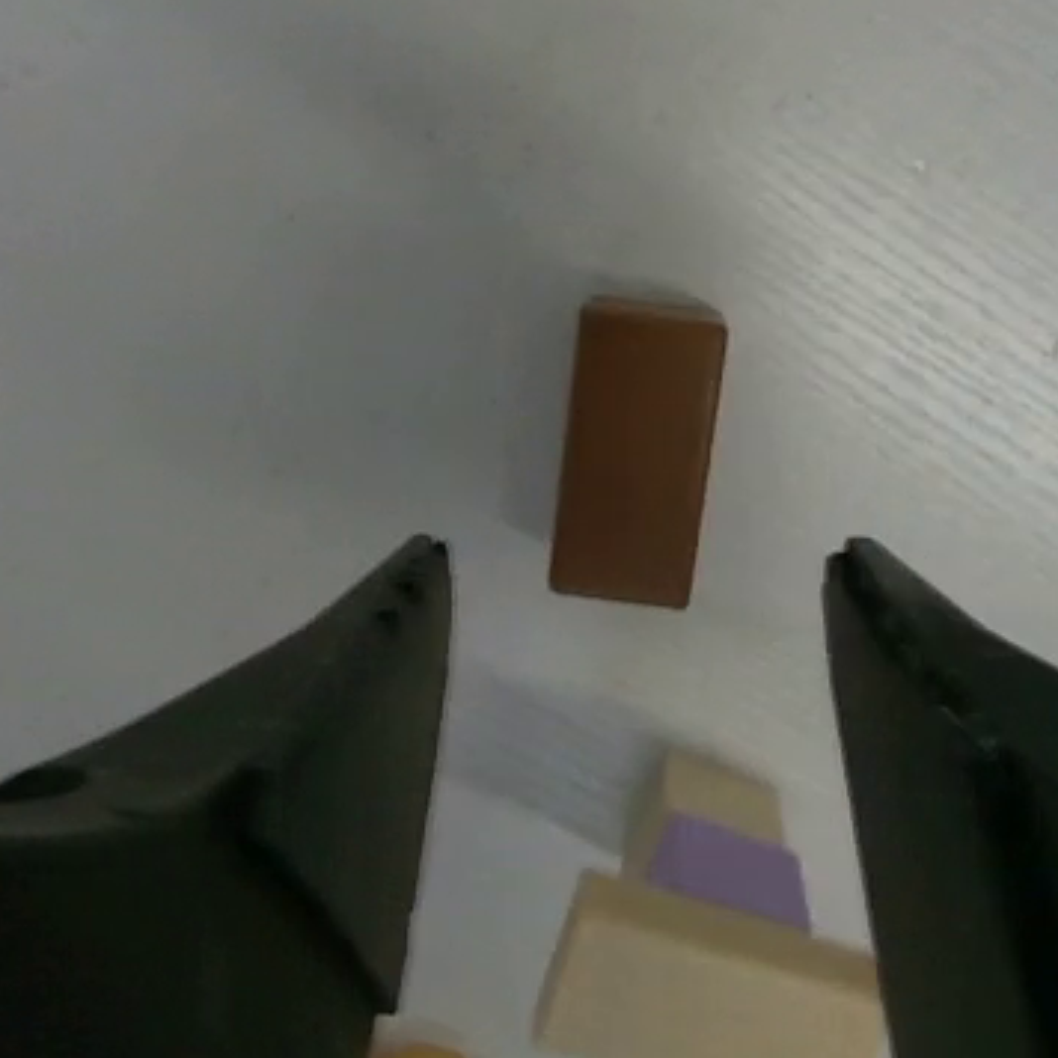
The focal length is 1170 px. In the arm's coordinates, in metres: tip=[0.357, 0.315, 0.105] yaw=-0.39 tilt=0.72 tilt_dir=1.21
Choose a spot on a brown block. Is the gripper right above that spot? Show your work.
Brown block: pixel (649, 361)
Going straight down, the gripper lands at: (653, 439)
Offset right in the picture ~ 0.000 m
Offset up in the picture ~ 0.016 m
Picture right, in the arm's axes = (cos(yaw), sin(yaw)) = (cos(-0.39), sin(-0.39)) = (0.925, -0.380)
Picture up, in the arm's axes = (-sin(yaw), cos(yaw)) = (0.380, 0.925)
Move = offset right * picture right + offset up * picture up = 0.000 * (0.925, -0.380) + 0.016 * (0.380, 0.925) = (0.006, 0.015) m
New position = tip + move = (0.357, 0.315) + (0.006, 0.015) = (0.363, 0.330) m
Length of the move = sqrt(0.006**2 + 0.015**2) = 0.016 m
Lined up (within 0.02 m)? 0.016 < 0.02, so yes
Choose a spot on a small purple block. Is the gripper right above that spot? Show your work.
Small purple block: pixel (708, 860)
Going straight down, the gripper lands at: (653, 439)
Offset right in the picture ~ 0.011 m
Offset up in the picture ~ -0.085 m
Picture right, in the arm's axes = (cos(yaw), sin(yaw)) = (cos(-0.39), sin(-0.39)) = (0.925, -0.380)
Picture up, in the arm's axes = (-sin(yaw), cos(yaw)) = (0.380, 0.925)
Move = offset right * picture right + offset up * picture up = 0.011 * (0.925, -0.380) + (-0.085) * (0.380, 0.925) = (-0.022, -0.083) m
New position = tip + move = (0.357, 0.315) + (-0.022, -0.083) = (0.335, 0.232) m
Length of the move = sqrt((-0.022)**2 + (-0.083)**2) = 0.086 m
Lined up (within 0.02 m)? 0.086 >= 0.02, so no
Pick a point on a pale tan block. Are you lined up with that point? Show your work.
Pale tan block: pixel (670, 985)
Going straight down, the gripper lands at: (653, 439)
Offset right in the picture ~ 0.003 m
Offset up in the picture ~ -0.092 m
Picture right, in the arm's axes = (cos(yaw), sin(yaw)) = (cos(-0.39), sin(-0.39)) = (0.925, -0.380)
Picture up, in the arm's axes = (-sin(yaw), cos(yaw)) = (0.380, 0.925)
Move = offset right * picture right + offset up * picture up = 0.003 * (0.925, -0.380) + (-0.092) * (0.380, 0.925) = (-0.032, -0.086) m
New position = tip + move = (0.357, 0.315) + (-0.032, -0.086) = (0.325, 0.229) m
Length of the move = sqrt((-0.032)**2 + (-0.086)**2) = 0.092 m
Lined up (within 0.02 m)? 0.092 >= 0.02, so no
